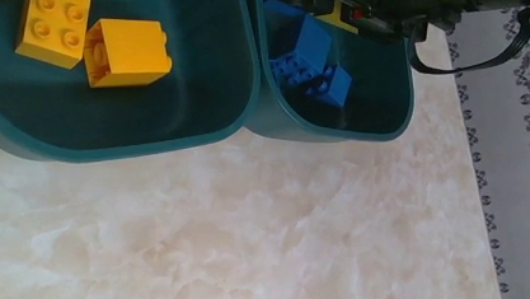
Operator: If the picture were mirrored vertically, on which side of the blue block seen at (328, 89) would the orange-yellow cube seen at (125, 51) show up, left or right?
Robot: left
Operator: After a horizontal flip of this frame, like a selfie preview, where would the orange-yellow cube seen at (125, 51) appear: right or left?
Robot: right
